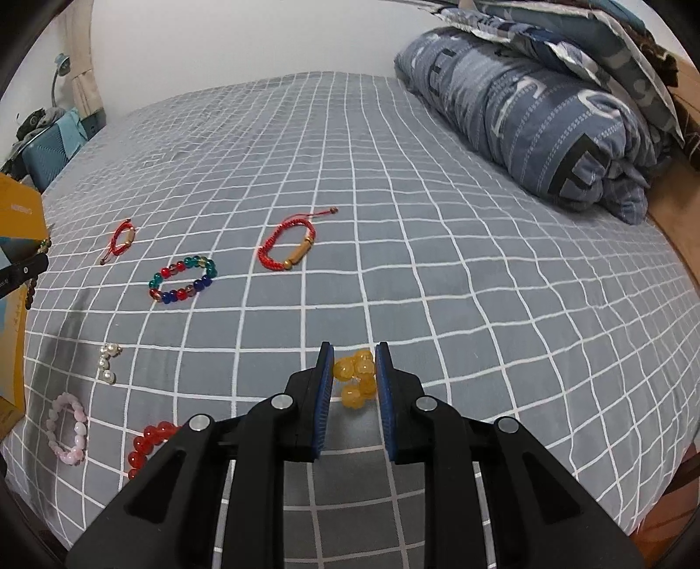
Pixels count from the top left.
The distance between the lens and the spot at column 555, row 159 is 290 millimeters.
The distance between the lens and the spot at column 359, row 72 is 833 millimeters.
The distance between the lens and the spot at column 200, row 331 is 188 millimeters.
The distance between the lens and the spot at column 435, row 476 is 47 millimeters.
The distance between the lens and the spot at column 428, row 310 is 214 millimeters.
